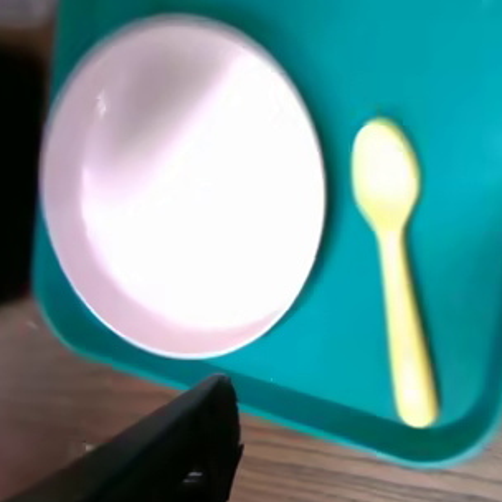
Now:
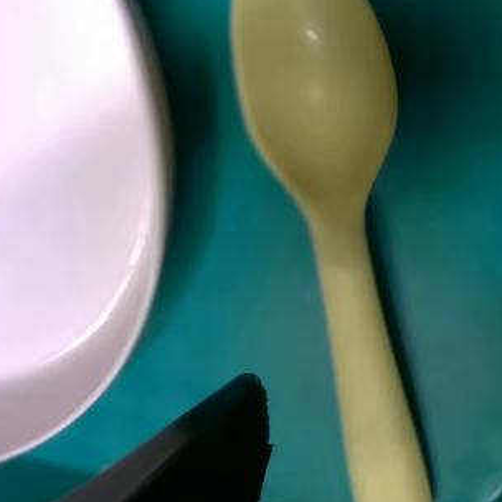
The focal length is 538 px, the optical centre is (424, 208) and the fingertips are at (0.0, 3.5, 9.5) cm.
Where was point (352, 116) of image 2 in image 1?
[399, 189]
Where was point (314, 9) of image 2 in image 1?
[386, 150]
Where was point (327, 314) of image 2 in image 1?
[384, 279]
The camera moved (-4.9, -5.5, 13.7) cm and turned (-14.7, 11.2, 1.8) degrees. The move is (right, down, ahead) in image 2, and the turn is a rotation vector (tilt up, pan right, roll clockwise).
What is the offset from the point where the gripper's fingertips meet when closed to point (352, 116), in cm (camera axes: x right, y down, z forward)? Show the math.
Match in image 1: (399, 189)
Lens distortion: small
Corrected for the turn = (399, 189) rotated by (14.7, -11.2, -1.8) degrees = (284, 46)
Shift in y = 46 - 116 = -70 px
Pixels from centre = 46 - 208 = -162 px
Depth = (focal length * move down - pixels from centre * move ahead) / shift = (538 * (-5.5) - (-162) * 13.7) / (-70) = (-2959 - (-2219.4)) / (-70) = -739.6 / (-70) = 10.6 cm
Right of the camera = (x - centre x) * depth / focal length = (352 - 424) * 10.6 / 538 = -1.4 cm
Down from the camera = (y - centre y) * depth / focal length = (116 - 208) * 10.6 / 538 = -1.8 cm
Offset = (right, down, depth) - fingertips = (-1.4, -1.8, 10.6) - (0.0, 3.5, 9.5) = (-1.4, -5.3, 1.1) cm
Between the fingers? no
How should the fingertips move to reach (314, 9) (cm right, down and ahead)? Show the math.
Match in image 1: (386, 150)
Lens distortion: small
Corrected for the turn = (386, 150) rotated by (14.7, -11.2, -1.8) degrees = (266, 1)
Shift in x = 266 - 314 = -48 px
Pixels from centre = 266 - 424 = -158 px
Depth = (focal length * move right - pixels from centre * move ahead) / shift = (538 * (-4.9) - (-158) * 13.7) / (-48) = (-2636.2 - (-2164.6)) / (-48) = -471.6 / (-48) = 9.8 cm
Right of the camera = (x - centre x) * depth / focal length = (314 - 424) * 9.8 / 538 = -2.0 cm
Down from the camera = (y - centre y) * depth / focal length = (9 - 208) * 9.8 / 538 = -3.6 cm
Offset = (right, down, depth) - fingertips = (-2.0, -3.6, 9.8) - (0.0, 3.5, 9.5) = (-2.0, -7.1, 0.3) cm
Between the fingers? no
